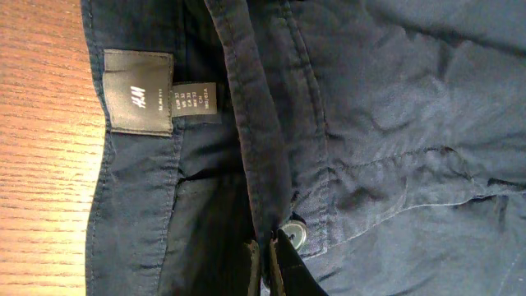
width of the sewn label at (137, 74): 3.0 cm
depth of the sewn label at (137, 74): 12.5 cm
